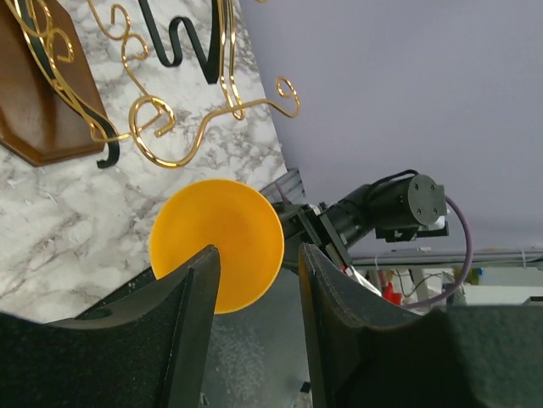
For this image, is the camera closer to the spot at <424, 90> or not, when compared with the spot at <359, 394>?
1: Yes 2: No
2

The spot at <424, 90> is how far from the spot at <359, 394>?
1: 18in 2: 11in 3: 31in 4: 53in
3

Which has the larger depth value, the spot at <424, 226> or the spot at <512, 156>?
1: the spot at <424, 226> 2: the spot at <512, 156>
2

